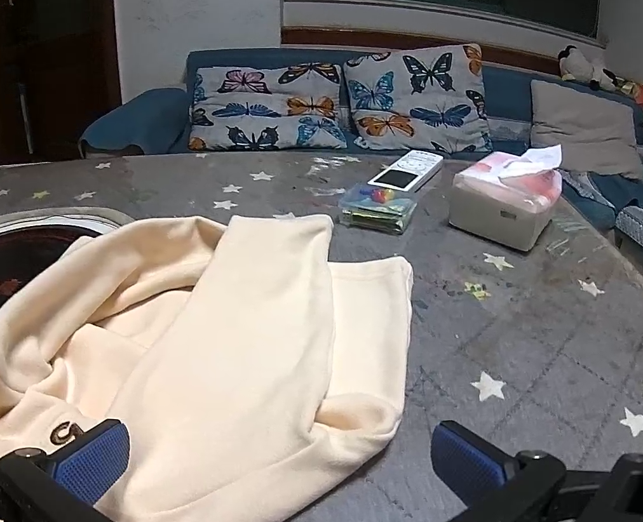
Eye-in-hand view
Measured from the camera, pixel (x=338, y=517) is nineteen centimetres away.
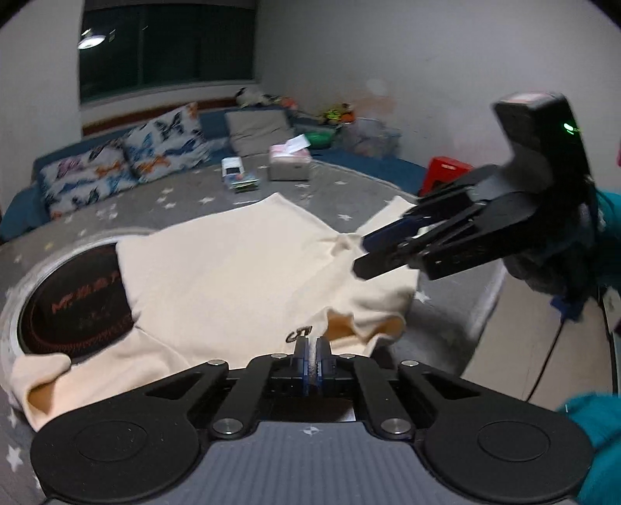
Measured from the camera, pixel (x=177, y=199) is fifty-one centimetres away.
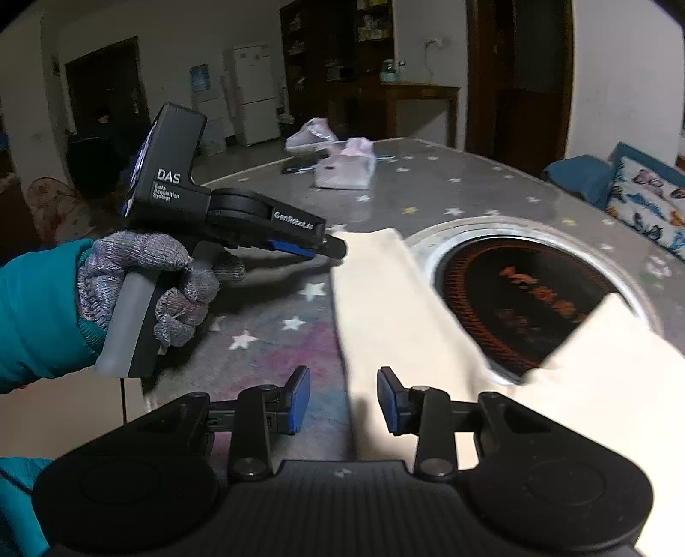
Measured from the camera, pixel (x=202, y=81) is three hundred twenty-three centimetres away.
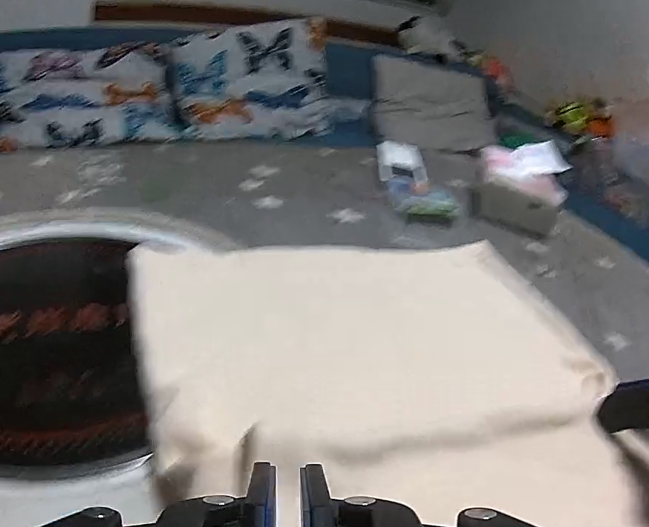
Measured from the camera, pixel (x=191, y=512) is ten centimetres away.
